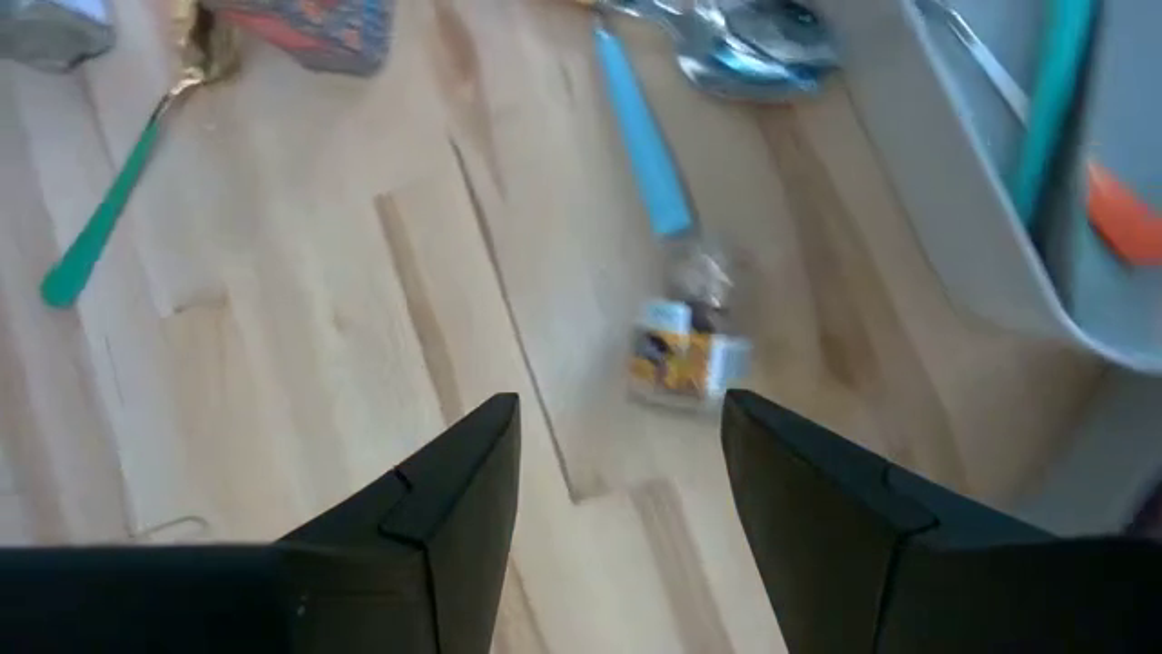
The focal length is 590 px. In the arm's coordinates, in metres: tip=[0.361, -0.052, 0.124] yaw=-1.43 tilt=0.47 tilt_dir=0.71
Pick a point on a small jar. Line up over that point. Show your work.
Small jar: at (687, 356)
Where the gripper would land: (682, 387)
Offset right in the picture ≈ 0.001 m
Offset up in the picture ≈ 0.010 m
Picture right, in the arm's axes = (cos(yaw), sin(yaw)) = (cos(-1.43), sin(-1.43)) = (0.140, -0.990)
Picture up, in the arm's axes = (-sin(yaw), cos(yaw)) = (0.990, 0.140)
Move = offset right · picture right + offset up · picture up = 0.001 · (0.140, -0.990) + 0.010 · (0.990, 0.140) = (0.010, 0.000) m
Target = tip + move = (0.361, -0.052) + (0.010, 0.000) = (0.371, -0.052) m
Distance to move = √(0.010² + 0.000²) = 0.010 m
Lined up before the move (within 0.02 m)? 0.010 < 0.02, so yes
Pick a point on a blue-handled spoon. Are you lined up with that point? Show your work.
Blue-handled spoon: at (640, 135)
Where the gripper would land: (682, 387)
Offset right in the picture ≈ -0.019 m
Offset up in the picture ≈ 0.095 m
Picture right, in the arm's axes = (cos(yaw), sin(yaw)) = (cos(-1.43), sin(-1.43)) = (0.140, -0.990)
Picture up, in the arm's axes = (-sin(yaw), cos(yaw)) = (0.990, 0.140)
Move = offset right · picture right + offset up · picture up = -0.019 · (0.140, -0.990) + 0.095 · (0.990, 0.140) = (0.091, 0.032) m
Target = tip + move = (0.361, -0.052) + (0.091, 0.032) = (0.452, -0.020) m
Distance to move = √(0.091² + 0.032²) = 0.096 m
Lined up (within 0.02 m)? 0.096 ≥ 0.02, so no
